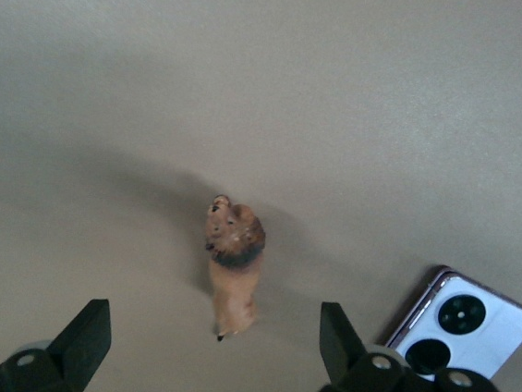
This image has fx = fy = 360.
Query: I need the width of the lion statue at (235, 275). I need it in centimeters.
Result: ~2.9 cm
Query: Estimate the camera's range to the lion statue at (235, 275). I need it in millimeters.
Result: ~195 mm
